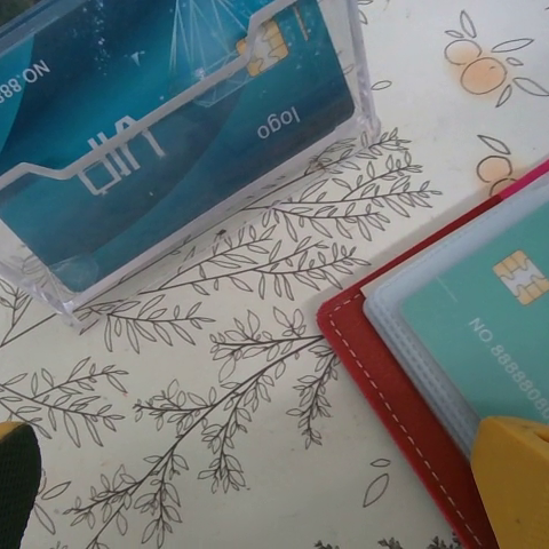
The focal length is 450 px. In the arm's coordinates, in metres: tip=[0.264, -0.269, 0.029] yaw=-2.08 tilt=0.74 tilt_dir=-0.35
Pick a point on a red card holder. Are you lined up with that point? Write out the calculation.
Red card holder: pixel (440, 466)
Spot straight below the gripper: (267, 435)
Gap right in the image ≈ 0.040 m
Gap up in the image ≈ -0.006 m
Image right, in the arm's axes = (cos(yaw), sin(yaw)) = (cos(-2.08), sin(-2.08)) = (-0.487, -0.873)
Image up, in the arm's axes = (-sin(yaw), cos(yaw)) = (0.873, -0.487)
Move = gap right × image right + gap up × image up = 0.040 × (-0.487, -0.873) + (-0.006) × (0.873, -0.487) = (-0.025, -0.032) m
Target = tip + move = (0.264, -0.269) + (-0.025, -0.032) = (0.239, -0.301) m
Length of the move = √((-0.025)² + (-0.032)²) = 0.041 m
Lined up (within 0.02 m)? 0.041 ≥ 0.02, so no
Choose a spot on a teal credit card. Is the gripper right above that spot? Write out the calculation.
Teal credit card: pixel (517, 320)
Spot straight below the gripper: (267, 435)
Gap right in the image ≈ 0.060 m
Gap up in the image ≈ 0.024 m
Image right, in the arm's axes = (cos(yaw), sin(yaw)) = (cos(-2.08), sin(-2.08)) = (-0.487, -0.873)
Image up, in the arm's axes = (-sin(yaw), cos(yaw)) = (0.873, -0.487)
Move = gap right × image right + gap up × image up = 0.060 × (-0.487, -0.873) + 0.024 × (0.873, -0.487) = (-0.008, -0.064) m
Target = tip + move = (0.264, -0.269) + (-0.008, -0.064) = (0.256, -0.333) m
Length of the move = √((-0.008)² + (-0.064)²) = 0.064 m
Lined up (within 0.02 m)? 0.064 ≥ 0.02, so no
